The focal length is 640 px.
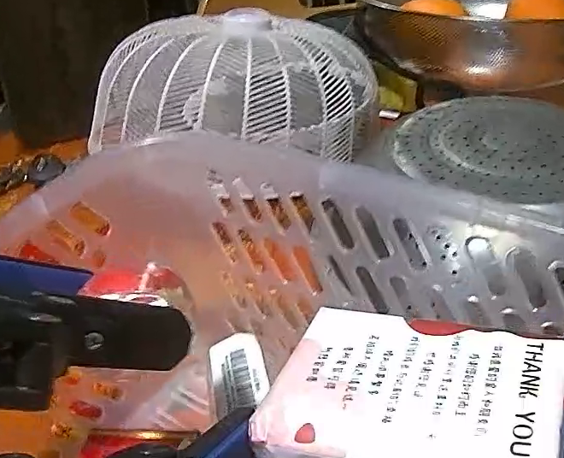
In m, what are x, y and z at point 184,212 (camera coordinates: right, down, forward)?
(-0.047, -0.008, 0.304)

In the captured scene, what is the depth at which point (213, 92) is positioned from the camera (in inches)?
15.77

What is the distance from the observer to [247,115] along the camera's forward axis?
402mm

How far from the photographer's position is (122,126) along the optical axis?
42.5 cm

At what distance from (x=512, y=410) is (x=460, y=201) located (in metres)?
0.12

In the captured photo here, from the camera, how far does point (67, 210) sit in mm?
275

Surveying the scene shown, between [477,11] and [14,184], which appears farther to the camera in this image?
[477,11]

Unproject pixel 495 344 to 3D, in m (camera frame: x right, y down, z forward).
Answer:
(0.046, 0.025, 0.133)

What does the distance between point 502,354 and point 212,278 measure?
0.21 metres

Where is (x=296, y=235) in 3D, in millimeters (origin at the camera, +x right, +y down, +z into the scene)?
(6, 3, 273)

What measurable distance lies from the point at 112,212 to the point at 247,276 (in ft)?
0.23

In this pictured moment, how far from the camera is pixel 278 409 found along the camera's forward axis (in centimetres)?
13.0

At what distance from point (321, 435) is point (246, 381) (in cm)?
15.2

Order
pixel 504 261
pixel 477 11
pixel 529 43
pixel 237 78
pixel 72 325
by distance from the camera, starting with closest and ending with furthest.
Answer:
pixel 72 325
pixel 504 261
pixel 237 78
pixel 529 43
pixel 477 11

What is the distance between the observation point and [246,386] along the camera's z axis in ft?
0.88

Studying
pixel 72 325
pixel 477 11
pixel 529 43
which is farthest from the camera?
pixel 477 11

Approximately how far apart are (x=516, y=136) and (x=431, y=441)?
0.31 meters

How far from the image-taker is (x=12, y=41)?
0.59m

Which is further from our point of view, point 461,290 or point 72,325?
point 461,290

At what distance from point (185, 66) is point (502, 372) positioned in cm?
33.4

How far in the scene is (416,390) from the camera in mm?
127

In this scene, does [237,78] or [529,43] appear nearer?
[237,78]

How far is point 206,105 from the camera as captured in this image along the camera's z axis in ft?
1.31
